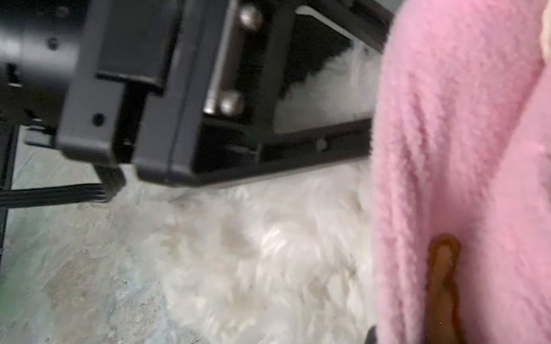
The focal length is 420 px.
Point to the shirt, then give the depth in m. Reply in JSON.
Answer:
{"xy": [480, 127], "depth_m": 0.078}

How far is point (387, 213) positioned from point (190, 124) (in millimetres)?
52

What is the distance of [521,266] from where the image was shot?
7.4cm

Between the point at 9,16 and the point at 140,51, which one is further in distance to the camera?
the point at 9,16

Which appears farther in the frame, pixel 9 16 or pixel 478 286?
pixel 9 16

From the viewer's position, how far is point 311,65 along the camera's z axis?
0.13m

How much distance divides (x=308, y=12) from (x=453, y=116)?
0.221 feet

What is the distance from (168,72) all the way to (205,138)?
0.058 ft

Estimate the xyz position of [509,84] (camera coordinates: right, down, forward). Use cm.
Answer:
(4.7, -1.6, 7.6)

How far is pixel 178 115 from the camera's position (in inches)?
4.25

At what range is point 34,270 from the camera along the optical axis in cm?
41.0

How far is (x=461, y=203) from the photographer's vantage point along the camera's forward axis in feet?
0.27

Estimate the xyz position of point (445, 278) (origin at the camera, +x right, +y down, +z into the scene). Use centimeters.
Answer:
(3.4, 2.0, 8.2)

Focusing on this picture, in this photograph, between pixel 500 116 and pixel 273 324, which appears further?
pixel 273 324

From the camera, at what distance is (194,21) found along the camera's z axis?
108 millimetres

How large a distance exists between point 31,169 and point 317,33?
460mm

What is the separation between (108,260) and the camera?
1.122ft

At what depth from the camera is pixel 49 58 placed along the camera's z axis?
0.14 m
